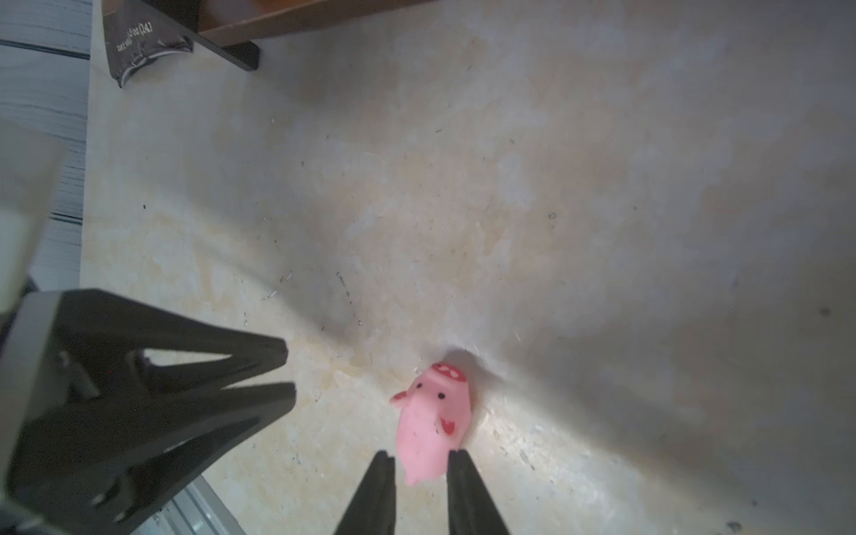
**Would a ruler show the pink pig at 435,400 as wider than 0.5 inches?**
Yes.

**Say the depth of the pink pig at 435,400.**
Roughly 0.124 metres.

